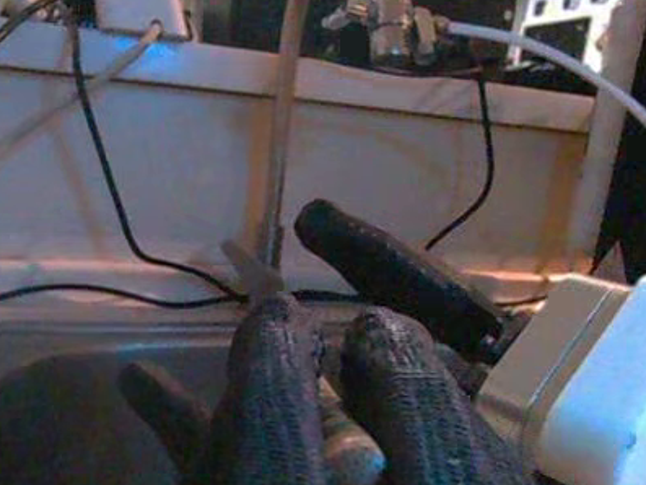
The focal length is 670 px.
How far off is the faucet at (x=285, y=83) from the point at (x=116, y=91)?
0.141 metres

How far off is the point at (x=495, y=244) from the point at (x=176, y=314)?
0.361 metres

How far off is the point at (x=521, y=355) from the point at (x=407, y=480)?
0.070 metres

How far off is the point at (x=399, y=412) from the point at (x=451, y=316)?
0.123 metres

